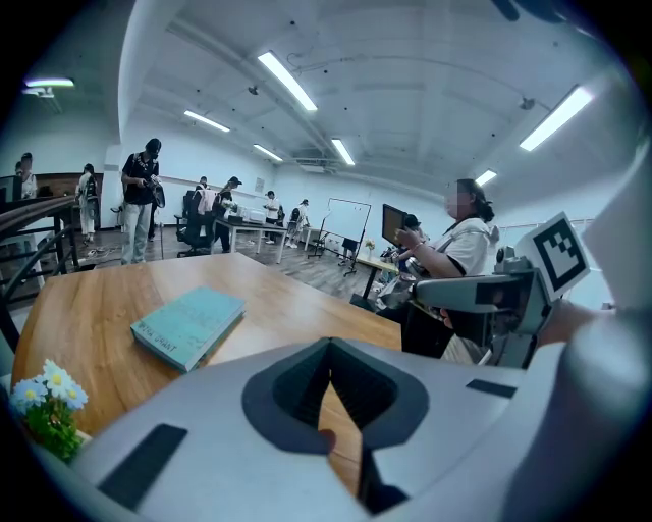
The spot at pixel column 389, row 151: less than 1.6 m from camera? Reply YES or NO. NO
Are the camera and the spot at pixel column 214, row 219 less than 0.9 m apart? Reply YES or NO. NO
Farther one, the spot at pixel column 249, row 157 or the spot at pixel column 266, row 269? Tell me briefly. Probably the spot at pixel column 249, row 157.
So how far away from us is the spot at pixel column 307, row 276 in this picture? Answer in a sentence. It's 2.86 m away.
